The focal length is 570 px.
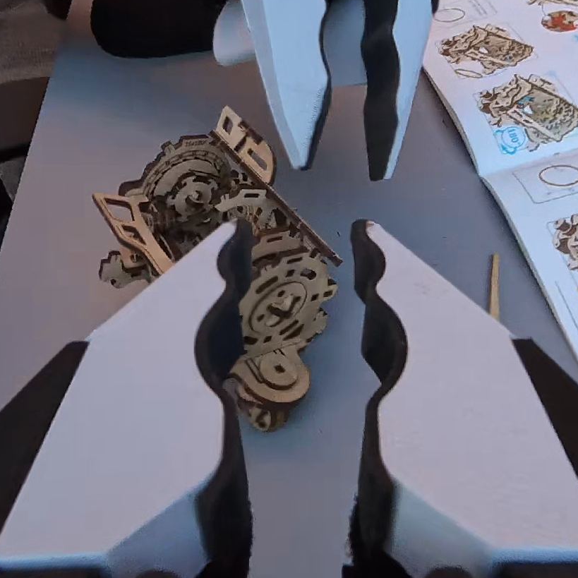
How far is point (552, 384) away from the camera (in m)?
0.084

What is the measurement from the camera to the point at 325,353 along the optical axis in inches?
9.64

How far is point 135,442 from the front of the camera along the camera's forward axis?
0.078 m

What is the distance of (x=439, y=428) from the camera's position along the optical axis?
0.078 metres

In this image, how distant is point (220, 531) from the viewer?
0.075 m

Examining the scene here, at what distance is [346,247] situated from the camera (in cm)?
27.1
